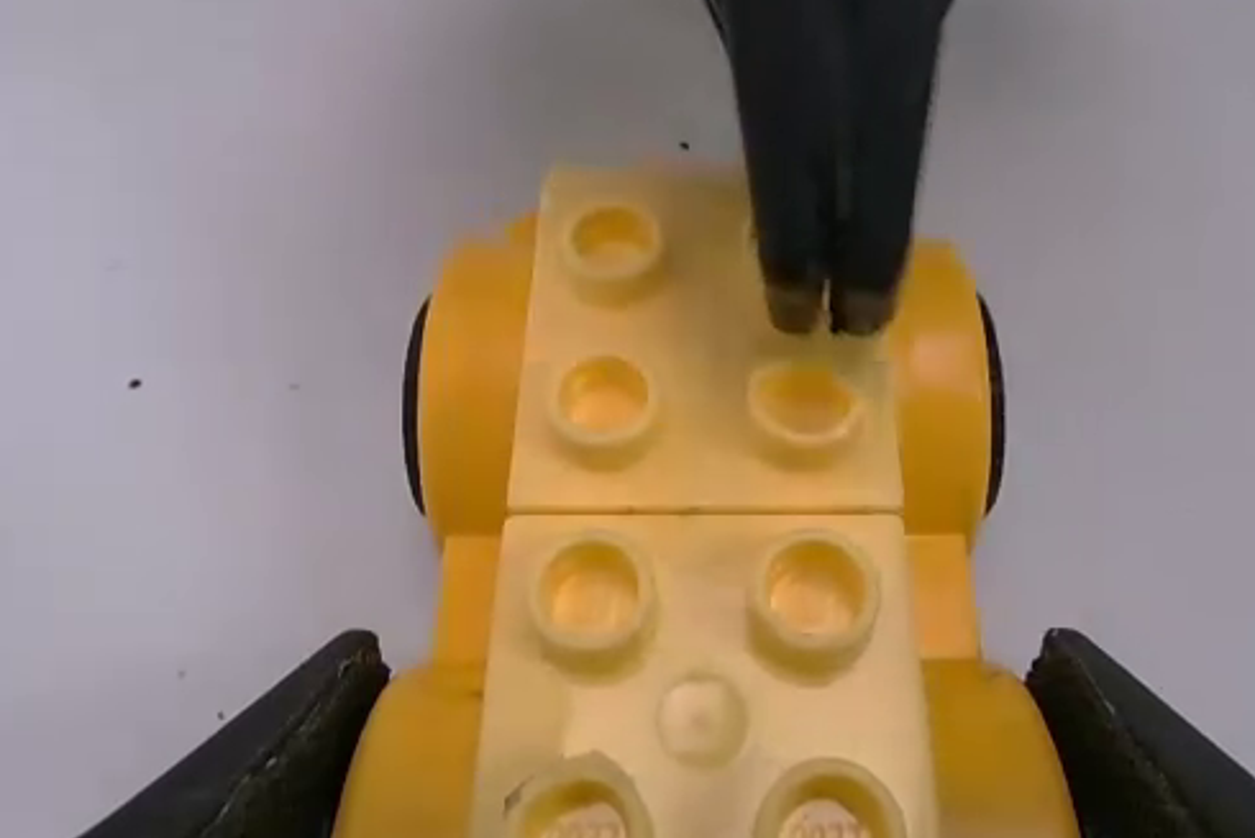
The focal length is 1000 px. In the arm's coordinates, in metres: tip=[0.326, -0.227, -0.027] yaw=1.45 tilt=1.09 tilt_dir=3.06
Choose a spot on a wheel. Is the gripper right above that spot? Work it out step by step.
Wheel: pixel (995, 401)
Going straight down, the gripper lands at: (695, 693)
Gap right in the picture ≈ 0.030 m
Gap up in the picture ≈ 0.024 m
Picture right, in the arm's axes = (cos(yaw), sin(yaw)) = (cos(1.45), sin(1.45)) = (0.121, 0.993)
Picture up, in the arm's axes = (-sin(yaw), cos(yaw)) = (-0.993, 0.121)
Move = gap right × picture right + gap up × picture up = 0.030 × (0.121, 0.993) + 0.024 × (-0.993, 0.121) = (-0.020, 0.033) m
New position = tip + move = (0.326, -0.227) + (-0.020, 0.033) = (0.306, -0.194) m
Distance to move = √((-0.020)² + 0.033²) = 0.039 m
Lined up (within 0.02 m)? 0.039 ≥ 0.02, so no
